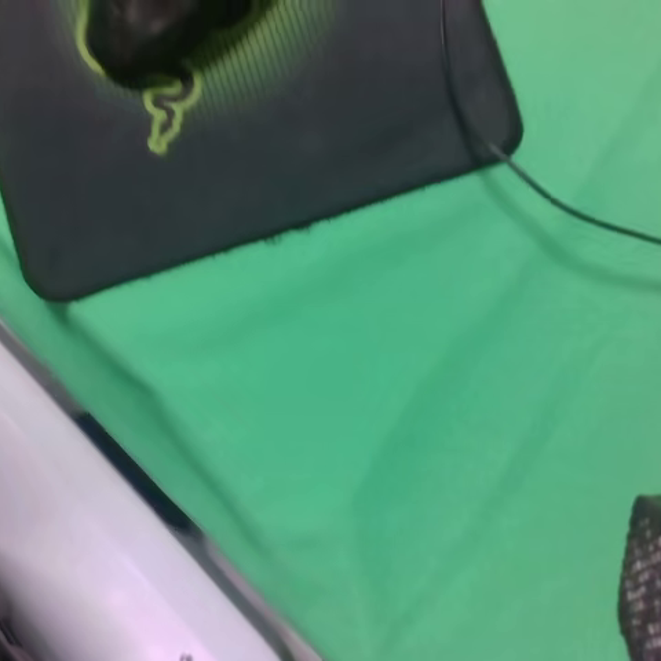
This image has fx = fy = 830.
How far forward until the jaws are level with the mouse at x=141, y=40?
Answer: Approximately 0.315 m
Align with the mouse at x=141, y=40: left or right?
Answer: Left
